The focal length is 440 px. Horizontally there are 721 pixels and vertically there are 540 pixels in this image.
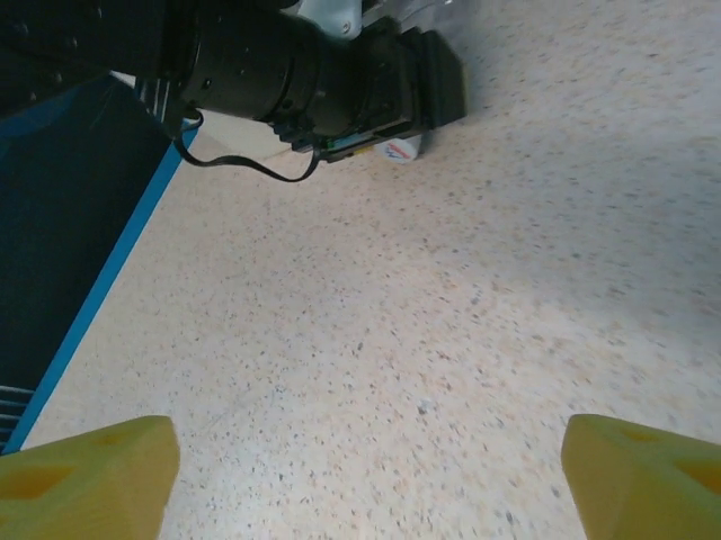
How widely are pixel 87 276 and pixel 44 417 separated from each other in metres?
0.187

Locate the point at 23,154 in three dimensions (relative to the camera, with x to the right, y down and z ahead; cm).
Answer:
(-40.2, -14.2, 51.7)

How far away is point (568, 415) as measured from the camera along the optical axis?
8.62 inches

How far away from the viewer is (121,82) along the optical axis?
22.51 inches

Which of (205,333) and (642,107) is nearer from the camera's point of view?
(642,107)

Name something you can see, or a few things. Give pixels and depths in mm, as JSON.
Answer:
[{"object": "held bottle", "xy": [397, 149], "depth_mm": 326}]

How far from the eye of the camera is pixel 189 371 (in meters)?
0.398

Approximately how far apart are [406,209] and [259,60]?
0.157 m

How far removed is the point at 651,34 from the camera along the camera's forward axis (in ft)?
0.890

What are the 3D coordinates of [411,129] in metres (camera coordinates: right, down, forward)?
(0.029, -0.086, 0.262)

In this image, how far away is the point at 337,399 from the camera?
0.979 feet

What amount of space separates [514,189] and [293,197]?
0.675 ft

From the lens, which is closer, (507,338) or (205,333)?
(507,338)

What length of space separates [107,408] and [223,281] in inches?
7.36

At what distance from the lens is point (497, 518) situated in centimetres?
22.0

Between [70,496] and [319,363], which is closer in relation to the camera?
[70,496]

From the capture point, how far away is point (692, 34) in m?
0.257

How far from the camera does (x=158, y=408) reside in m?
0.404
